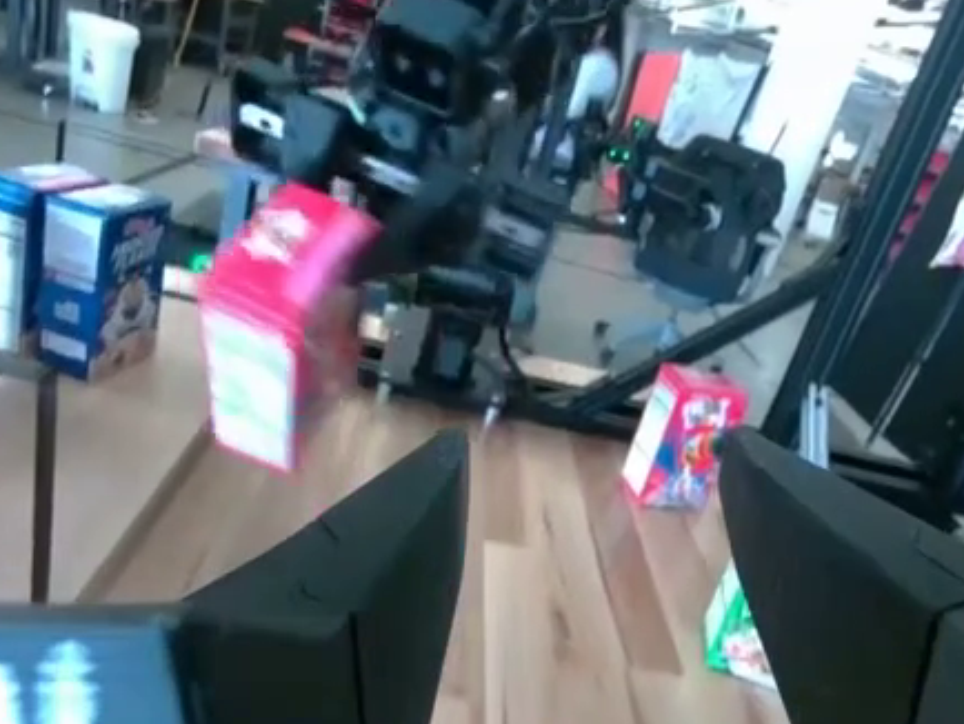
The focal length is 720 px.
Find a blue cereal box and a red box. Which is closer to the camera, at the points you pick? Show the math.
Blue cereal box: pixel (103, 232), depth ≈ 45.7 cm
Red box: pixel (696, 409), depth ≈ 61.0 cm
Comparison: 45.7 < 61.0
Closer to the camera: blue cereal box
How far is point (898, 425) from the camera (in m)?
3.178
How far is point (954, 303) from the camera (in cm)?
302.6
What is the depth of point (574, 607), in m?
0.490
